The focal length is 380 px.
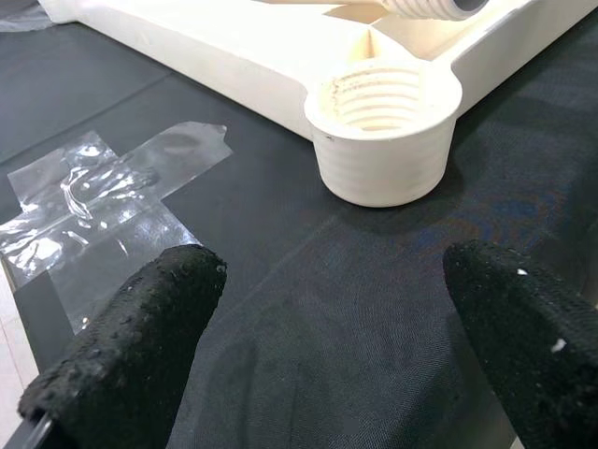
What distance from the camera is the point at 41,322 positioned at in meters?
0.166

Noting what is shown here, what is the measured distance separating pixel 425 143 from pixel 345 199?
0.047 m

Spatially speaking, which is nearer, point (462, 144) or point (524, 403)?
point (524, 403)

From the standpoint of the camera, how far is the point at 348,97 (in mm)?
172

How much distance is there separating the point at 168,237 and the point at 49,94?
0.265m

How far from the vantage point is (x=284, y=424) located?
0.121m

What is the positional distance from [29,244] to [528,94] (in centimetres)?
28.9

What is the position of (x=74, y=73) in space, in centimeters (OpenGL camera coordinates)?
(-22.8, 15.5, -37.4)

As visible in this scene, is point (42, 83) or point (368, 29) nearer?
point (368, 29)

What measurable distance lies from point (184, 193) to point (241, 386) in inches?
4.57

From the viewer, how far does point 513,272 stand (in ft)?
0.249

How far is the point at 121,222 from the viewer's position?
203 millimetres

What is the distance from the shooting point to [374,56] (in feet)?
0.655

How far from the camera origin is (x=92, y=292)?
174 mm

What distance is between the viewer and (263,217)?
18.5 cm

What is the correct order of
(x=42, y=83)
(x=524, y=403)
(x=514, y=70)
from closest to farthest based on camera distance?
(x=524, y=403), (x=514, y=70), (x=42, y=83)

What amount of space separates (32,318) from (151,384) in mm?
141

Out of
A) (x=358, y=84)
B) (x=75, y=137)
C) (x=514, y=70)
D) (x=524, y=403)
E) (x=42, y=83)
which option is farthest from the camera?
(x=42, y=83)

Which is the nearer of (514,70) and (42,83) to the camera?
(514,70)

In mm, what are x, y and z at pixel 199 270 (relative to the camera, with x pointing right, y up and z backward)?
(-24, -10, -87)

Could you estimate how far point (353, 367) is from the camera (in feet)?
0.426

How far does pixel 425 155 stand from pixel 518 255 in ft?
0.261

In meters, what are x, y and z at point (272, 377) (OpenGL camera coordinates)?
(-0.010, -0.053, -0.132)
